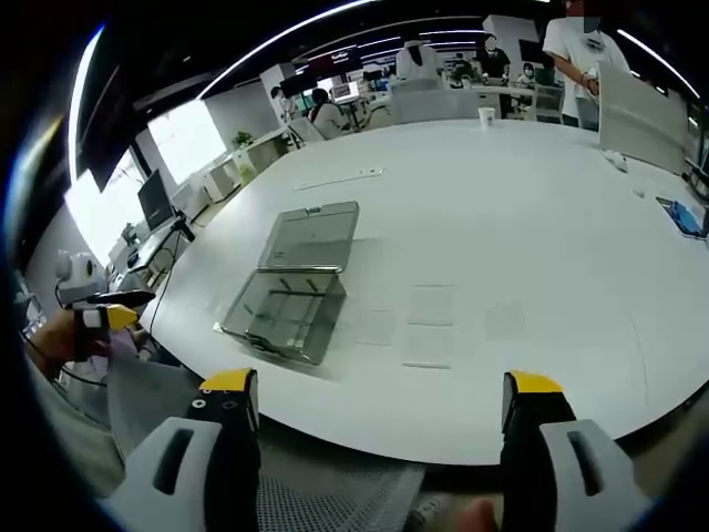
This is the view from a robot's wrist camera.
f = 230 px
depth excess of the surface at (195, 203) over the surface at (556, 331) ... 324.6 cm.
the white table located at (532, 222) z-depth ... 32.4 cm.
closer to viewer the surface at (336, 330) vs the surface at (408, 346) ... The surface at (408, 346).
line length the surface at (556, 331) to the white table located at (532, 222) ... 20.6 cm.
the surface at (287, 192) camera distance ... 70.6 cm.
the surface at (269, 412) camera distance ... 22.4 cm.
